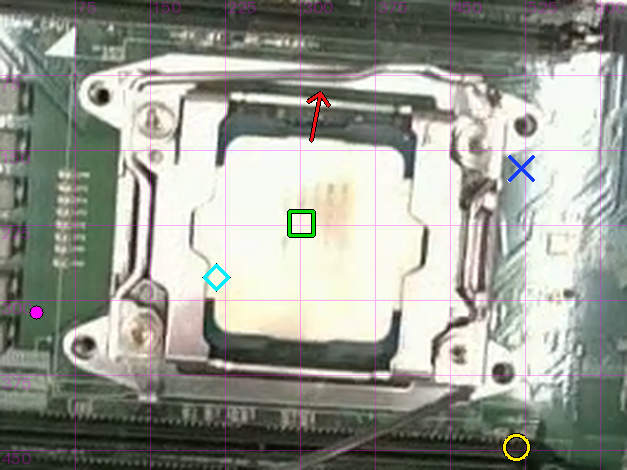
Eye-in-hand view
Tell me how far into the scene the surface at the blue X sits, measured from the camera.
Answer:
Approximately 21.6cm
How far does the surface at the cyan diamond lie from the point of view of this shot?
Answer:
Approximately 20.4cm
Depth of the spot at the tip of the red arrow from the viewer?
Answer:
Approximately 20.5cm
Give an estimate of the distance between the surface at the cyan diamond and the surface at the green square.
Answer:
Approximately 2.2cm
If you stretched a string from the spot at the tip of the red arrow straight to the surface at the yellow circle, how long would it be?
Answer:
Approximately 9.3cm
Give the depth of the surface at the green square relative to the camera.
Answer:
Approximately 20.3cm
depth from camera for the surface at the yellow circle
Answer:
Approximately 22.1cm
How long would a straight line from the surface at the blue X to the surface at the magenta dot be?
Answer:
Approximately 11.4cm
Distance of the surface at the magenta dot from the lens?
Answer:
Approximately 20.7cm
